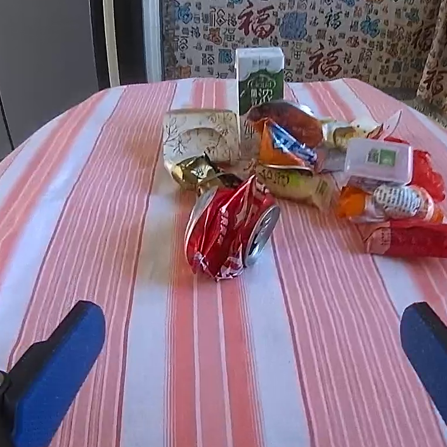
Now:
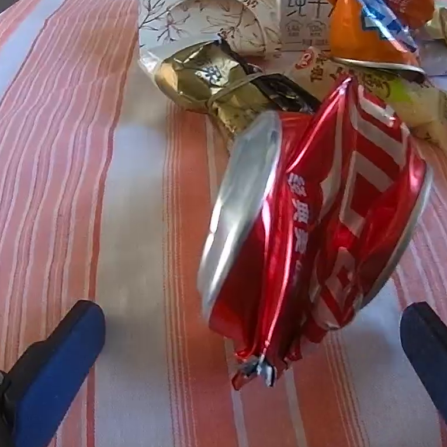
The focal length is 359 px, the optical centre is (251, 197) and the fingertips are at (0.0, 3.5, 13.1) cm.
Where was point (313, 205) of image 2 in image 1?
[231, 221]
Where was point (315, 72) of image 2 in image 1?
[252, 172]
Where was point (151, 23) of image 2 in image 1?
[170, 142]
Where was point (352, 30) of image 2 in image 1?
[269, 149]
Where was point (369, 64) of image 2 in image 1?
[278, 167]
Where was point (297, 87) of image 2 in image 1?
[240, 180]
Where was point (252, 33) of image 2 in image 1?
[224, 150]
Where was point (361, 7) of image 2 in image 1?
[273, 138]
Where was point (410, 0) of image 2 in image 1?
[306, 130]
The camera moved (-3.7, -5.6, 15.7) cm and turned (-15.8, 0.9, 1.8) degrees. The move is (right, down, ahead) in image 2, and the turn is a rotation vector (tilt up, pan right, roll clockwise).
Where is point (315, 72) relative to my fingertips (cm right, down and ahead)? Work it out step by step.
Same point in image 1: (252, 172)
Lens distortion: small
Corrected for the turn = (252, 172) rotated by (15.8, -0.9, -1.8) degrees = (244, 68)
Disparity in x = 244 − 315 = -71 px
Pixels from centre = 244 − 251 = -7 px
Depth = (focal length × move right − pixels from centre × move ahead) / disparity = (359 × (-3.7) − (-7) × 15.7) / (-71) = (-1328.3 − (-109.9)) / (-71) = -1218.4 / (-71) = 17.2 cm
Right of the camera ≈ 3.3 cm
Down from the camera ≈ -6.3 cm
From the fingertips = (right, down, depth) − fingertips = (3.3, -6.3, 17.2) − (0.0, 3.5, 13.1) = (3.3, -9.8, 4.1) cm
Between the fingers? no
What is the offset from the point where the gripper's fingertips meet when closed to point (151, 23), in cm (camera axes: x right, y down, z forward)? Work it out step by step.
Same point in image 1: (170, 142)
Lens distortion: too large to triangulate
Depth by eye ≈ 17.8 cm
Right of the camera ≈ -5.6 cm
Down from the camera ≈ -9.7 cm
From the fingertips = (right, down, depth) − fingertips = (-5.6, -9.7, 17.8) − (0.0, 3.5, 13.1) = (-5.6, -13.2, 4.7) cm
Between the fingers? no
